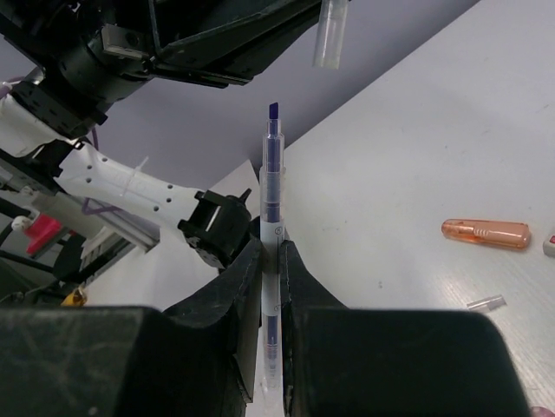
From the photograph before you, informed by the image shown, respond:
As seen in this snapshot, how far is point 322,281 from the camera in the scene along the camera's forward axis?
457 mm

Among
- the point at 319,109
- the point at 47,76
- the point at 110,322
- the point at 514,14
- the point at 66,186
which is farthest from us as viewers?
the point at 319,109

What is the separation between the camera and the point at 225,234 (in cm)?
43.4

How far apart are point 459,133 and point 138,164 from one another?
0.587 m

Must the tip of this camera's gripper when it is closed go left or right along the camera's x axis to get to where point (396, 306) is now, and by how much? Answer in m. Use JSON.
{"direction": "right", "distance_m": 0.130}

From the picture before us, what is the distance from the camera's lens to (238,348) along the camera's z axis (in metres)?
0.083

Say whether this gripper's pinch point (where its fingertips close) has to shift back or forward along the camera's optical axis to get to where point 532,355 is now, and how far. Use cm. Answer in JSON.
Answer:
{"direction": "forward", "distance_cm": 13.8}

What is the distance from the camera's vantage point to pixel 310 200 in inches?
22.40

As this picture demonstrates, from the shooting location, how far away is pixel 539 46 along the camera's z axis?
0.484 m

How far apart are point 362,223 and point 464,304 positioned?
171mm

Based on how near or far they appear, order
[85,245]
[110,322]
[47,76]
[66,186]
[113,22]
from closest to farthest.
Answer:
[110,322], [113,22], [47,76], [66,186], [85,245]

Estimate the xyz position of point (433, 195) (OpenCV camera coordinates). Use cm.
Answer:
(19.1, -1.4, 43.7)

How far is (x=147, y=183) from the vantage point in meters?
0.450

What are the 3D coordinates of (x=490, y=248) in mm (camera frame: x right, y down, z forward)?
(217, 44, 357)

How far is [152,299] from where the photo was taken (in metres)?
0.654

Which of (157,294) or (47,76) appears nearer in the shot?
(47,76)

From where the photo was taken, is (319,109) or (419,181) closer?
(419,181)

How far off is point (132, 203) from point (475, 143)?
45.9 centimetres

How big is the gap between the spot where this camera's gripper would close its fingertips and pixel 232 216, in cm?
30.2

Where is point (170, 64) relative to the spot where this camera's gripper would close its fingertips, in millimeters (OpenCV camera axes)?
(-46, -83, 4)

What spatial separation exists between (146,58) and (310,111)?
1.960 feet

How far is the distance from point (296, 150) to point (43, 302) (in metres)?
2.520

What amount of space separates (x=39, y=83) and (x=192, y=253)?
46.7 cm

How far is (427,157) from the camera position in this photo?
0.481m

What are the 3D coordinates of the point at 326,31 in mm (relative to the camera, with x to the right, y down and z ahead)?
(15, -63, 122)

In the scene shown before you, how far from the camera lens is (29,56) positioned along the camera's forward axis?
22.6 cm
